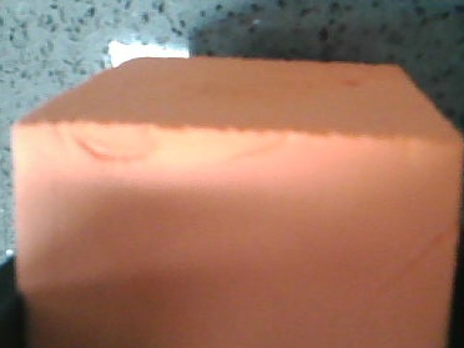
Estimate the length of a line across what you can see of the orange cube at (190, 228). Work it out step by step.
True size ≈ 5.4 cm
Edges: (15, 228), (459, 228)
Apparent size = 459 - 15 = 444 px
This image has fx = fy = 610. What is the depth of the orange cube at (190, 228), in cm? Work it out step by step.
Distance = focal length × true size / apparent size = 610 × 5.4 / 444 = 7.4 cm
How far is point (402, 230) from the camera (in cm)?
7.4
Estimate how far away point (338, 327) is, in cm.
7.6
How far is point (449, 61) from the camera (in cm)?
13.1
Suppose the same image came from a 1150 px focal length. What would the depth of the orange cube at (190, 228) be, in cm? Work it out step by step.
Distance = focal length × true size / apparent size = 1150 × 5.4 / 444 = 14.0 cm
